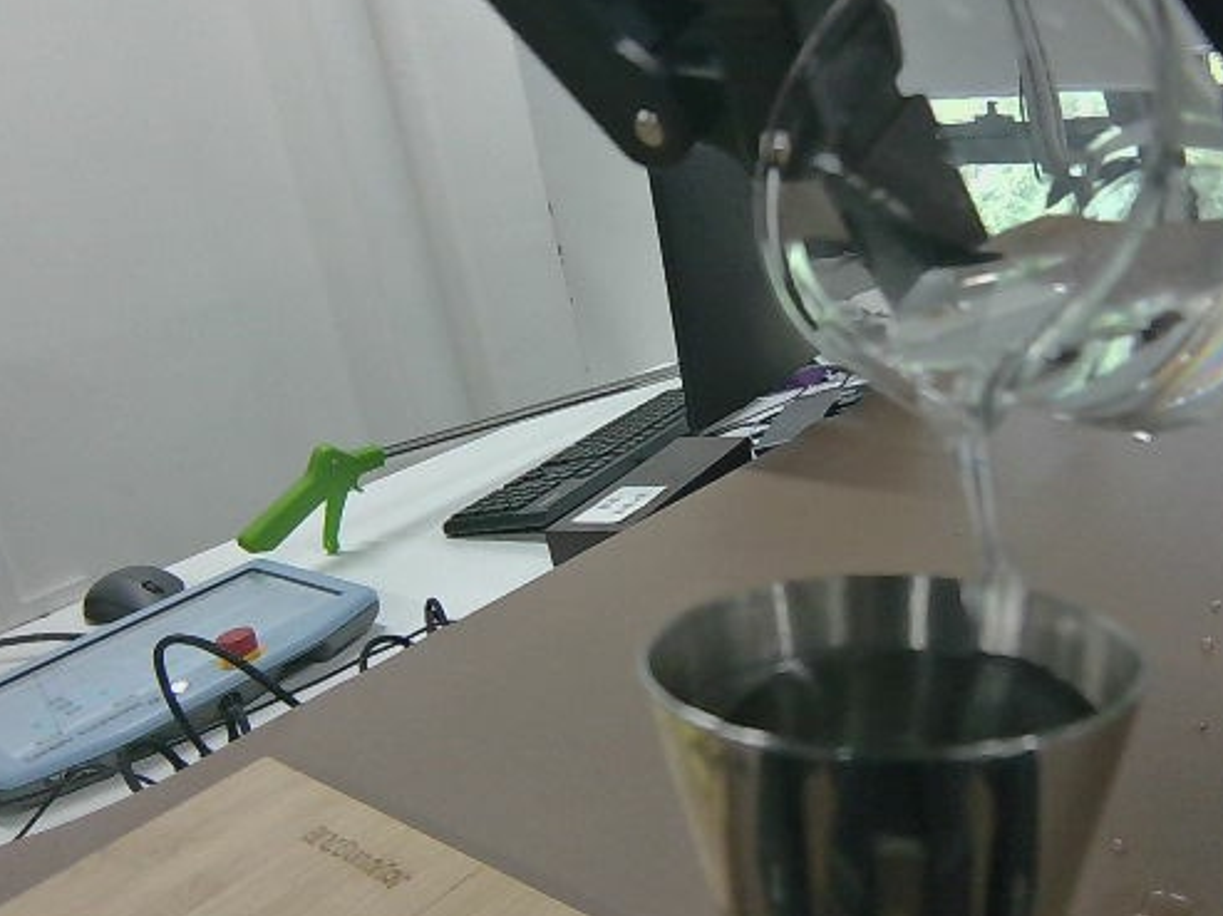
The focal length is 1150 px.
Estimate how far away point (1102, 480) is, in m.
0.76
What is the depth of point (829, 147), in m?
0.14
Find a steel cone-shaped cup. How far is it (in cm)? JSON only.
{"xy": [837, 678], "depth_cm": 12.2}
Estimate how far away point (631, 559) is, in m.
0.77
